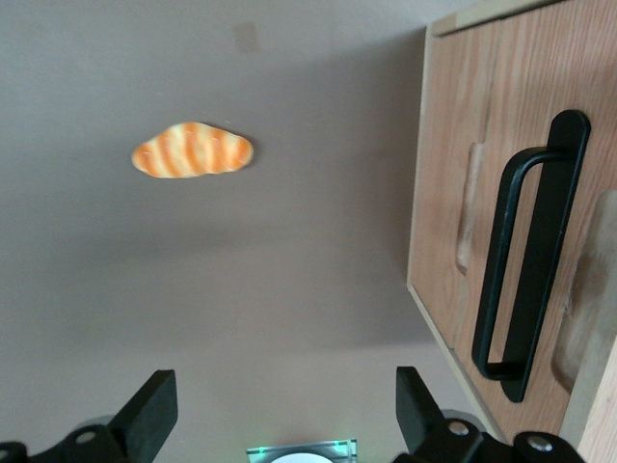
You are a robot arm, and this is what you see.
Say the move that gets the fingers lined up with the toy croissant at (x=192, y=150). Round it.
12 centimetres to the left and 11 centimetres up.
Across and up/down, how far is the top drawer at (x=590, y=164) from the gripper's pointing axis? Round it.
16 centimetres to the right and 8 centimetres up.
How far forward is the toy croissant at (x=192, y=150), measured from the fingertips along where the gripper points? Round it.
28 centimetres.
